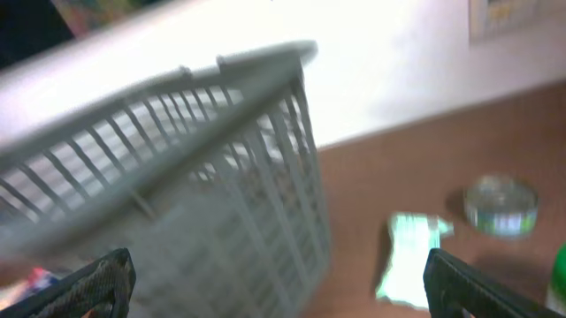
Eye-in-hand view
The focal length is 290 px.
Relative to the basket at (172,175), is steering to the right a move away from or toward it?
away from
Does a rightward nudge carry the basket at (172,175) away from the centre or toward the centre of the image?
toward the centre
